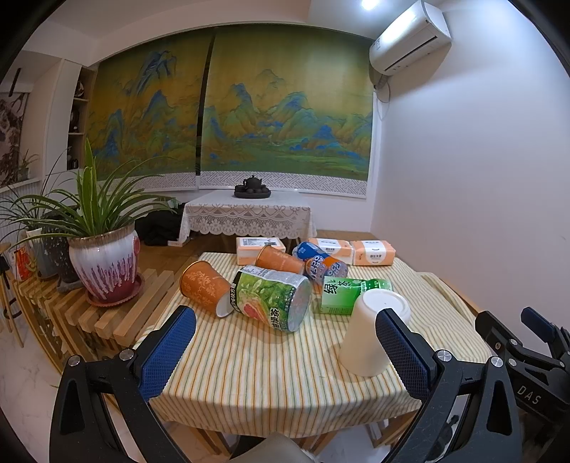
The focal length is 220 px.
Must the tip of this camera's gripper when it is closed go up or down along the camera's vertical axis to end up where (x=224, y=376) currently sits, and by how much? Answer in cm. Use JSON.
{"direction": "down", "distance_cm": 13.0}

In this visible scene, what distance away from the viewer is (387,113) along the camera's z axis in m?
1.568

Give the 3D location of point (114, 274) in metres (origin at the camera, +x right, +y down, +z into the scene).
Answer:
(-0.317, 0.058, 0.308)

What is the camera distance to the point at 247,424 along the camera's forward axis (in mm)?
198

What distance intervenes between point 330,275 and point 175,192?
182.6cm

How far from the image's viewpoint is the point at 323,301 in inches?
13.51

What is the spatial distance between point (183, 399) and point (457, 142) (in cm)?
143.1

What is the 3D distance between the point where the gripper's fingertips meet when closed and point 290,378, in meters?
0.170

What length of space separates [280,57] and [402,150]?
1.326 metres

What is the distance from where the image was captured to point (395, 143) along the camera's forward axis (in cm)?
150.8

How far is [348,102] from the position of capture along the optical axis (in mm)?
1613

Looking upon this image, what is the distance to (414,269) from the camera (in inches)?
51.14

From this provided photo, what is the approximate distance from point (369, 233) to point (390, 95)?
133.5 cm

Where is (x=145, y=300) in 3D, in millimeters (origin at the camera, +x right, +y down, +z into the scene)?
(-297, 121, 379)

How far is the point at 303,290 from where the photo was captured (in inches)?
12.35

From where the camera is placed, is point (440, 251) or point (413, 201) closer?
point (440, 251)

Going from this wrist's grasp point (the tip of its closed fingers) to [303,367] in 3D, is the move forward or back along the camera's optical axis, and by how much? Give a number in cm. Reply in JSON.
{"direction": "forward", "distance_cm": 12.3}

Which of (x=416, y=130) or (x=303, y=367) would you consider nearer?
(x=303, y=367)

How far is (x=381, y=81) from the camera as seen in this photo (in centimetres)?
147.8

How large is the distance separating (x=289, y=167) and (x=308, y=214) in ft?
2.559

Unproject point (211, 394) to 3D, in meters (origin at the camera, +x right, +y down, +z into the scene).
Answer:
(-0.087, 0.175, 0.197)

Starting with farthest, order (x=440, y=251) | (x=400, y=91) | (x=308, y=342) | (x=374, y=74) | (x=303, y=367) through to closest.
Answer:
(x=374, y=74), (x=400, y=91), (x=440, y=251), (x=308, y=342), (x=303, y=367)

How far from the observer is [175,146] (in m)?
1.635

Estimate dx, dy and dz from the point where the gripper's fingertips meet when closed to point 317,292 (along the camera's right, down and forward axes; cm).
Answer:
(6.2, 6.5, 30.3)

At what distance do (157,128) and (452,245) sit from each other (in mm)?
2413

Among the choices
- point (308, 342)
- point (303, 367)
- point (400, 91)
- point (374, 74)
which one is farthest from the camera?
point (374, 74)
